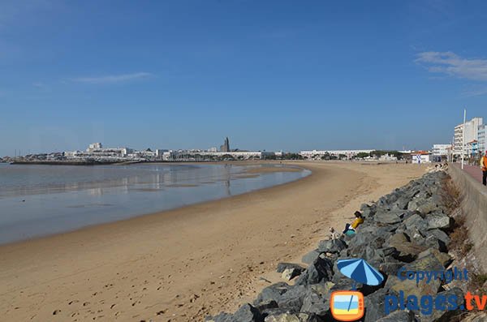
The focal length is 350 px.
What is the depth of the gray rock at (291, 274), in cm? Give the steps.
Endpoints: (282, 279), (300, 269)
True size ≈ 33.9 cm
Size in the image = √((300 − 282)² + (279 − 269)²) = 21 px
Distance = focal length × true size ÷ size in the image = 350 × 33.9 ÷ 21 = 565.0 cm
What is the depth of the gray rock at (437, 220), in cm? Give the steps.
Endpoints: (426, 221), (450, 221)
True size ≈ 37.5 cm
Size in the image = 450 − 426 = 24 px
Distance = focal length × true size ÷ size in the image = 350 × 37.5 ÷ 24 = 546.9 cm
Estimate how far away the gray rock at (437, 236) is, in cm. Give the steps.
Endpoints: (427, 231), (450, 241)
True size ≈ 36.4 cm
Size in the image = √((450 − 427)² + (241 − 231)²) = 25 px
Distance = focal length × true size ÷ size in the image = 350 × 36.4 ÷ 25 = 509.6 cm
